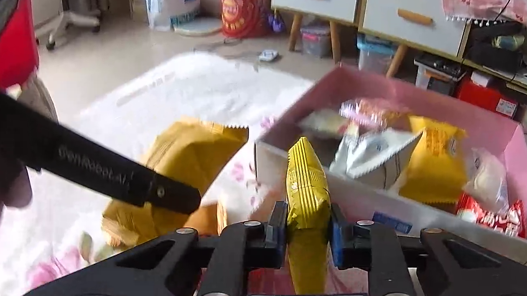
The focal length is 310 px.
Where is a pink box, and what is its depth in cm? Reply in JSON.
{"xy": [492, 131], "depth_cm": 34.6}
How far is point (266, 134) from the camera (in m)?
0.266
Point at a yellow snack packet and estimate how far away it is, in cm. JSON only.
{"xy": [308, 199], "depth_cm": 12.1}
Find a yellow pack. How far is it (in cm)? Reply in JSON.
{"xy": [436, 176], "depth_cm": 25.8}
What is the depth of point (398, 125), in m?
0.319
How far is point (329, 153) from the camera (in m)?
0.314
